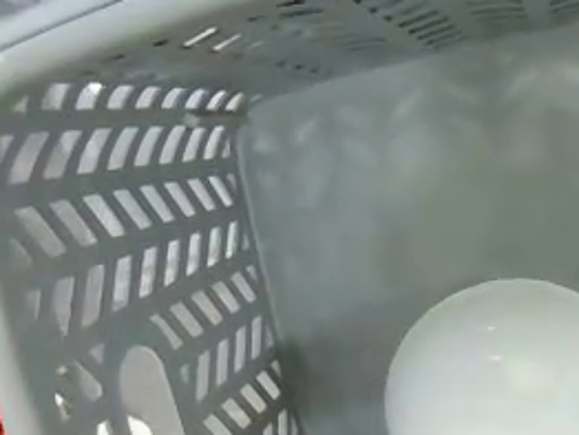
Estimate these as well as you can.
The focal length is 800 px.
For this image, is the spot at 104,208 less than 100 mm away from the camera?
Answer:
Nope
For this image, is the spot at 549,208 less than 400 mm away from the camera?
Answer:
Yep
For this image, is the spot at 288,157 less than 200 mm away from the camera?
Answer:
Nope
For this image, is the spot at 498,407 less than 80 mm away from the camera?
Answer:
Nope
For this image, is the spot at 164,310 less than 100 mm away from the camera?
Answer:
Nope
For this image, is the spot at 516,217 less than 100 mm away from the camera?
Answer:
Nope
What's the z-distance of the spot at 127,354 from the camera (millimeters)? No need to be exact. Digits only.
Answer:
196
